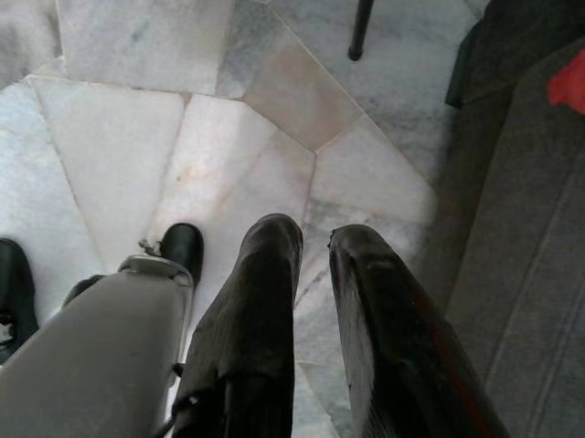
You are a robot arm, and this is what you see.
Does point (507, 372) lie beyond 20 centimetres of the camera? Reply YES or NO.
YES.
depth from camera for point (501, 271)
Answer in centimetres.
39.9 centimetres.
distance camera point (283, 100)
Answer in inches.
25.9 inches.
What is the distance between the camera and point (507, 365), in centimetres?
36.8 centimetres.
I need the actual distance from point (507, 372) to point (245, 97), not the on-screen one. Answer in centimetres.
55.0 centimetres.
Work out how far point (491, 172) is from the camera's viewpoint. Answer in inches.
18.1 inches.
